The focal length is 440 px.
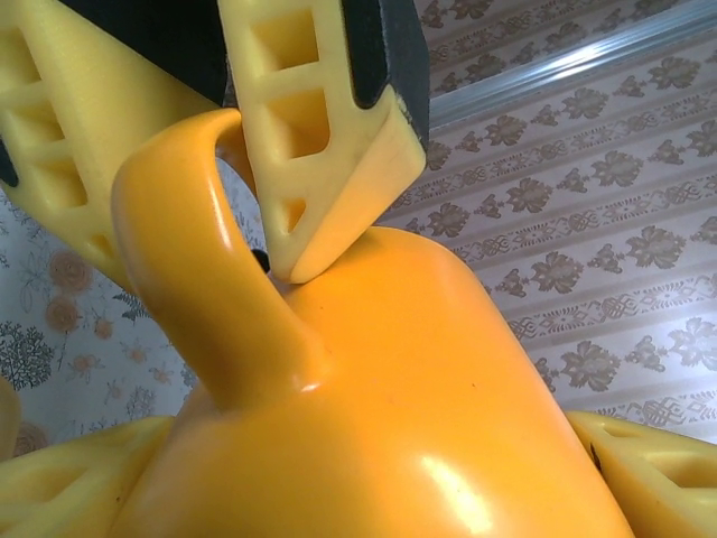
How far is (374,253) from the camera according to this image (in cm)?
9.5

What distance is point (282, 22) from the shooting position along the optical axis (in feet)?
0.215

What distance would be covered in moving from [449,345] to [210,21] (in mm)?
111

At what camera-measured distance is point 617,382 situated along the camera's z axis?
566mm

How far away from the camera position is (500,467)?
0.048m

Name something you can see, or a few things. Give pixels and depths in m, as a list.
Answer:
- handle [179, 247]: 0.047 m

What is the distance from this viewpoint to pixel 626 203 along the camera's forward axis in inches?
25.54

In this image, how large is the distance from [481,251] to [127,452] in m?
0.675

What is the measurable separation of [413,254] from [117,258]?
2.43 inches

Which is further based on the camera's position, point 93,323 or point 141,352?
point 141,352

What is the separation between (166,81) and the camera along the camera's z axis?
0.350ft

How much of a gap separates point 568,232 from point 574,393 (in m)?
0.240

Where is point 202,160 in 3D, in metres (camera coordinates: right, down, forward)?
(-0.018, -0.012, 0.050)

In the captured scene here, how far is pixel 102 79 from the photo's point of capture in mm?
88

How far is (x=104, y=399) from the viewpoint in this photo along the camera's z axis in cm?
37.3

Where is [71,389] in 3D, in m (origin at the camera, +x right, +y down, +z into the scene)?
(-0.233, 0.097, 0.346)

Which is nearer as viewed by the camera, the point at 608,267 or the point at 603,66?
the point at 608,267

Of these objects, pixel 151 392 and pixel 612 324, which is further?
pixel 612 324
